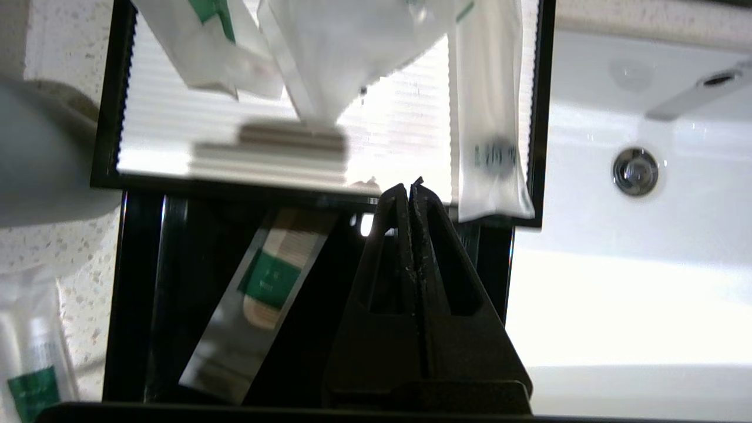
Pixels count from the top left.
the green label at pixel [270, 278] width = 3 centimetres
